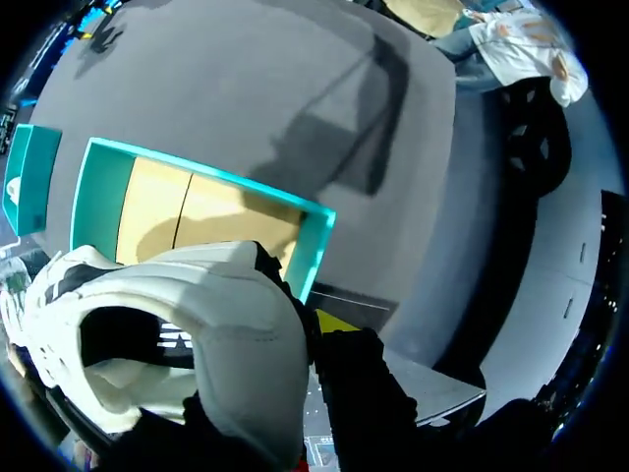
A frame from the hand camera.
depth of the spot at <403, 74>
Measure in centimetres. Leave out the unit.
34.2
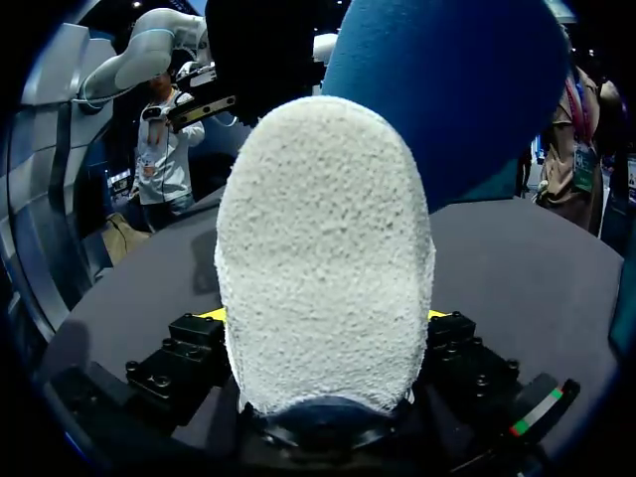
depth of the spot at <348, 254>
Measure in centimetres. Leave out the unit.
5.0
